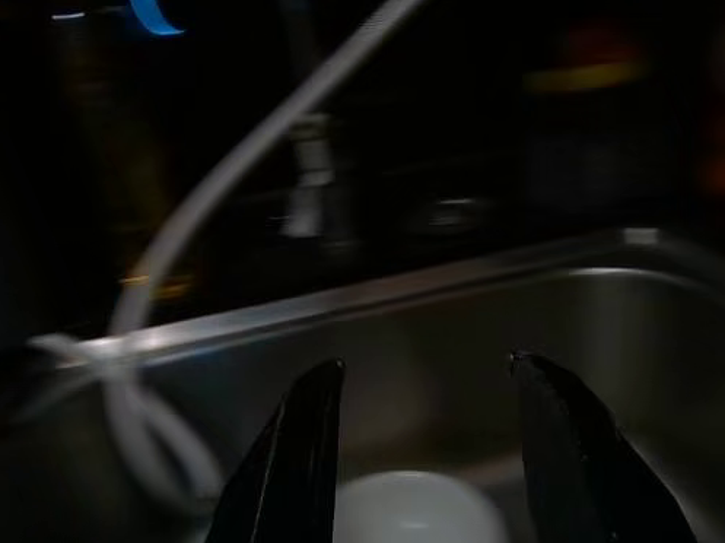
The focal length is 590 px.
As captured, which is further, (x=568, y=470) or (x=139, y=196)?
(x=139, y=196)

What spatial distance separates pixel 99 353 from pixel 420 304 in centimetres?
25.1

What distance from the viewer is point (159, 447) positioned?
451mm

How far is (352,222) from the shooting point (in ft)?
1.693

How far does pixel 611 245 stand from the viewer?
0.499m

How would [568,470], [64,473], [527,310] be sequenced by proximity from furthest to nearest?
[527,310] → [64,473] → [568,470]

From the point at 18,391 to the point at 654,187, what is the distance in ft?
1.772

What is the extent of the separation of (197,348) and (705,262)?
1.286 feet

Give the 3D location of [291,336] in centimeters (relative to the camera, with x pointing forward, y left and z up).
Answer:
(47.5, 5.8, -5.2)

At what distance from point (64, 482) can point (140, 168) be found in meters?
0.234

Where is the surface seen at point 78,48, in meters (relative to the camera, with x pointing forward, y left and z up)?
(0.431, 0.202, 0.158)

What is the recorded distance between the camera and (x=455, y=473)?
1.687 feet

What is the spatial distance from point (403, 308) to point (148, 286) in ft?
0.696

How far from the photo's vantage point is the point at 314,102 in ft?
1.251

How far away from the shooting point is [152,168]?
0.465 m

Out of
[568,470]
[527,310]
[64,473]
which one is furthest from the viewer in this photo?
[527,310]

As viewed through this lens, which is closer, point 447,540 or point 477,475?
point 447,540

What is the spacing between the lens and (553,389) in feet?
0.295

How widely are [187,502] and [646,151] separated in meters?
0.487

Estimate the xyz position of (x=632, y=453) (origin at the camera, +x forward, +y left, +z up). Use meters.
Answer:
(0.078, -0.036, -0.024)

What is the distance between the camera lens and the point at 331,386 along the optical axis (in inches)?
3.66

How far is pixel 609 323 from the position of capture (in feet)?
1.556

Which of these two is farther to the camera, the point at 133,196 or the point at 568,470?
the point at 133,196
